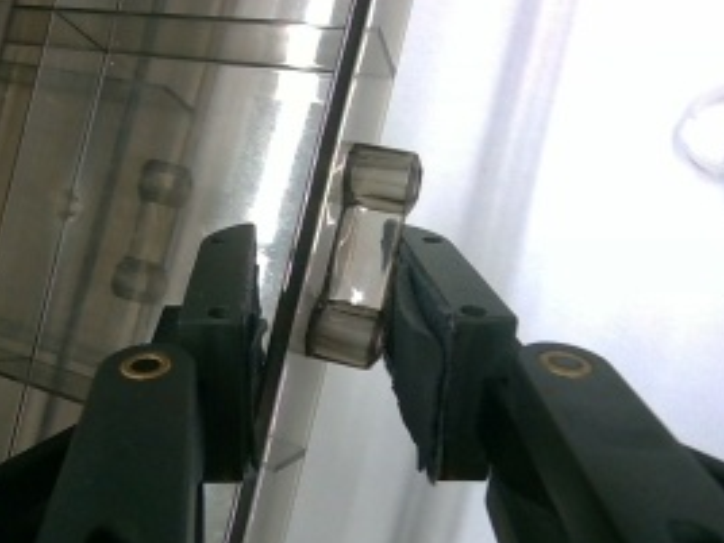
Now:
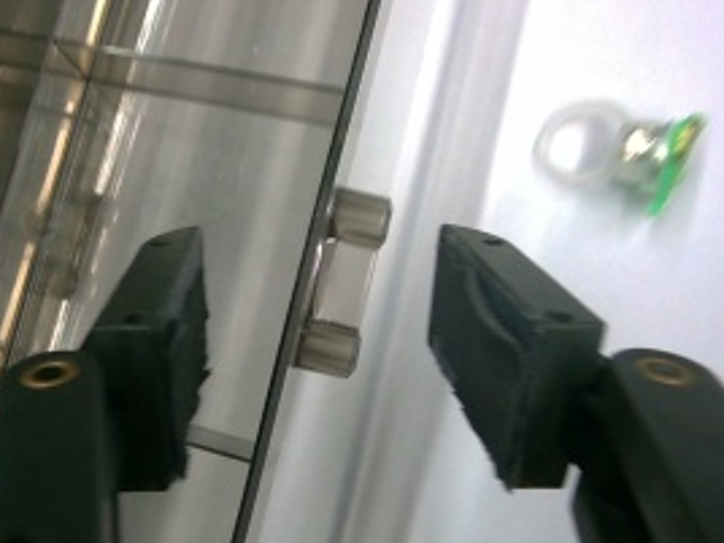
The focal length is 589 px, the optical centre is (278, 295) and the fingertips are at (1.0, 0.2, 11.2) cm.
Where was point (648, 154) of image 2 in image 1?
out of view
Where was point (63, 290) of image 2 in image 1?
[147, 294]
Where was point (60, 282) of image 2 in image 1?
[144, 286]
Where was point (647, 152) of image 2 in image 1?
out of view
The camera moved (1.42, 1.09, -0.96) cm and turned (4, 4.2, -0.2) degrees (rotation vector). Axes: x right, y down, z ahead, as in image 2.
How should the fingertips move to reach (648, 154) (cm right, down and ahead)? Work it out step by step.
Same point in image 1: out of view, so can't triangulate
Depth ≈ 13.2 cm
Right of the camera = (x - centre x) · depth / focal length = (648 - 278) · 13.2 / 589 = 8.3 cm
Down from the camera = (y - centre y) · depth / focal length = (154 - 295) · 13.2 / 589 = -3.2 cm
Offset = (right, down, depth) - fingertips = (8.3, -3.2, 13.2) - (1.0, 0.2, 11.2) = (7.3, -3.4, 2.0) cm
Between the fingers? no
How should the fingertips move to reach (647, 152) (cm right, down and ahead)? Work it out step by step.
Same point in image 1: out of view, so can't triangulate
Depth ≈ 13.2 cm
Right of the camera = (x - centre x) · depth / focal length = (647 - 278) · 13.2 / 589 = 8.3 cm
Down from the camera = (y - centre y) · depth / focal length = (152 - 295) · 13.2 / 589 = -3.2 cm
Offset = (right, down, depth) - fingertips = (8.3, -3.2, 13.2) - (1.0, 0.2, 11.2) = (7.3, -3.4, 2.0) cm
Between the fingers? no
